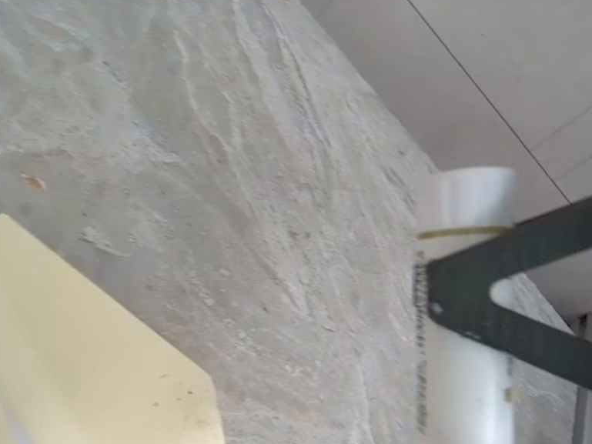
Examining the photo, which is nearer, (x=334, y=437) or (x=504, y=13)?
(x=334, y=437)

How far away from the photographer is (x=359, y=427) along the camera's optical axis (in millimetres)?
307

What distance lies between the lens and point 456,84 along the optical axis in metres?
0.568

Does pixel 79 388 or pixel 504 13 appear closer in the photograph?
pixel 79 388

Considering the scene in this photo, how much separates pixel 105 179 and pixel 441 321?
208 mm

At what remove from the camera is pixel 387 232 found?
16.88 inches

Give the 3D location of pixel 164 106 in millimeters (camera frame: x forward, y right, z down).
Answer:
(339, -87, -66)

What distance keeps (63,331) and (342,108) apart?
32.2 centimetres

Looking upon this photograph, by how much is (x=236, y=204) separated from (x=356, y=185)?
0.128 m

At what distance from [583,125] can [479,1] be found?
0.473ft

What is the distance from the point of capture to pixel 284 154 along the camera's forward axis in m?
0.394

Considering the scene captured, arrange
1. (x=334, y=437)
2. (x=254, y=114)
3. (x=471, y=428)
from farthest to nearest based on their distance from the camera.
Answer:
(x=254, y=114)
(x=334, y=437)
(x=471, y=428)

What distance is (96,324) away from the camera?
0.221 meters

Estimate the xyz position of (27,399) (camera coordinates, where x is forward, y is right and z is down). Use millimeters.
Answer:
(196, -113, 69)

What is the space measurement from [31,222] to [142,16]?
18.2 centimetres

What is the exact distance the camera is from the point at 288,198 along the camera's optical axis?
37.1cm

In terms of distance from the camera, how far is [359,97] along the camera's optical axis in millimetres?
506

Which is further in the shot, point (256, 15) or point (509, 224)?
point (256, 15)

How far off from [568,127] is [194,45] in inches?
14.34

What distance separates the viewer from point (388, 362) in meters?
0.353

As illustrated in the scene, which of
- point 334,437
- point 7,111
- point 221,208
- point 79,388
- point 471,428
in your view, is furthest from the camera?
point 221,208

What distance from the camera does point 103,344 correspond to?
0.722ft

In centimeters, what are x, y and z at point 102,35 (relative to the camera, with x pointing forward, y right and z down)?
(33.7, -12.5, -10.7)
